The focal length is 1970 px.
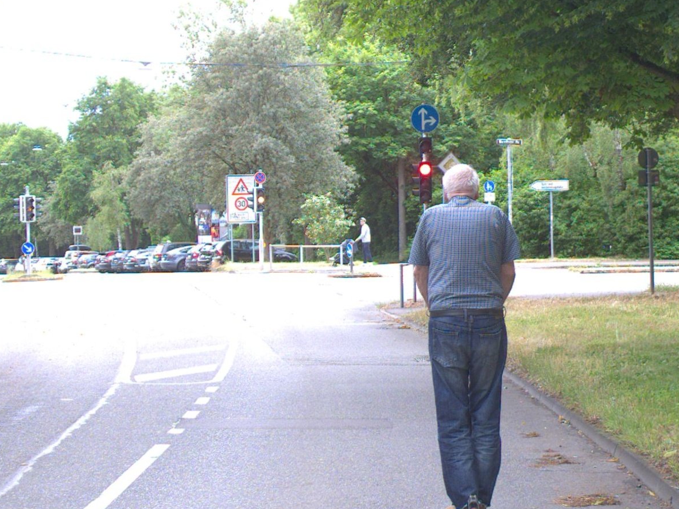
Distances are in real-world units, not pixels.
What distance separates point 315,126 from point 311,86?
161 centimetres

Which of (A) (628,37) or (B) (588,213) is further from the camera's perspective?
(B) (588,213)

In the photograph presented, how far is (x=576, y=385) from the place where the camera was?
1824cm

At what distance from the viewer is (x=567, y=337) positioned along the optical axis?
24389mm

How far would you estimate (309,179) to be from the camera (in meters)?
79.5

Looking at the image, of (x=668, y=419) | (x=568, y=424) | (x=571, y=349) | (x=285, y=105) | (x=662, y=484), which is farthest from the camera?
(x=285, y=105)

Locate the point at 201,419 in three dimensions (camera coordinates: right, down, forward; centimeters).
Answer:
(-119, 142, 1697)

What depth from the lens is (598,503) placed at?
11550mm

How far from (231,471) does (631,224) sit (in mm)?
59876

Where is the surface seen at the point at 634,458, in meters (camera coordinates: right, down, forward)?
(2.04, 1.40, 13.54)

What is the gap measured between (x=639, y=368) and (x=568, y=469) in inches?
240

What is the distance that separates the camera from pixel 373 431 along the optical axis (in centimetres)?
1605

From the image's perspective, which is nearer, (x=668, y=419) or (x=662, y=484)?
(x=662, y=484)

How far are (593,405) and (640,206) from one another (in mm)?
56180

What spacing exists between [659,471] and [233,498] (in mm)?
2754

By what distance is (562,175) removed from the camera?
242 feet

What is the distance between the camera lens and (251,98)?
263 ft

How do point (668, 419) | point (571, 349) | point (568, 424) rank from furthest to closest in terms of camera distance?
point (571, 349) → point (568, 424) → point (668, 419)

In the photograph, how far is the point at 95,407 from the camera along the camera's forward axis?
59.3 ft

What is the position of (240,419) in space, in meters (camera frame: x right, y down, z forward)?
(-0.86, 1.42, 17.08)

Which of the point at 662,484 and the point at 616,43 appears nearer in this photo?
the point at 662,484

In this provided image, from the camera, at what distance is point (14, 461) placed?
13.7 m

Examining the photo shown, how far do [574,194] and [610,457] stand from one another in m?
58.9
